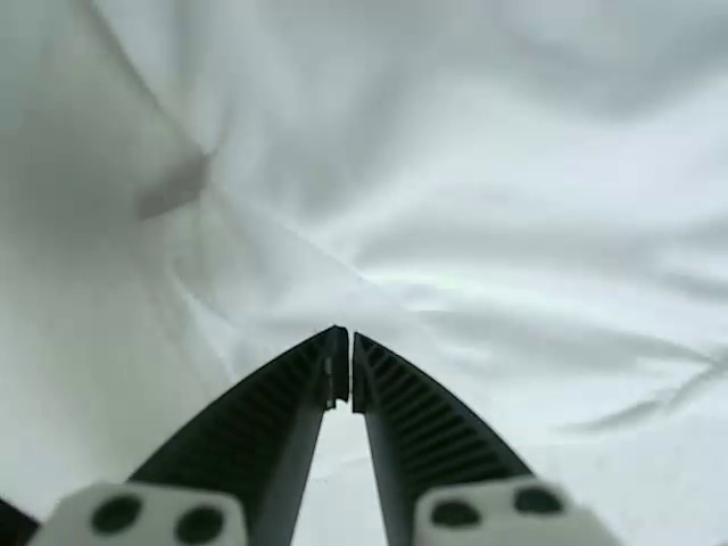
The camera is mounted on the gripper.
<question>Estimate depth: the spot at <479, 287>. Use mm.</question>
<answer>Maybe 169 mm.</answer>
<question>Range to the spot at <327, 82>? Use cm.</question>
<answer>The depth is 14.2 cm.</answer>
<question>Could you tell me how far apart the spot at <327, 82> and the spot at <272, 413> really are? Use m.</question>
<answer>Around 0.091 m.</answer>
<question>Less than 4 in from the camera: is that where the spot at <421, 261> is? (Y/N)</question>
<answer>N.</answer>
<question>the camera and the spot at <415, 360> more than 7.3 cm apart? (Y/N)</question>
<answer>Y.</answer>
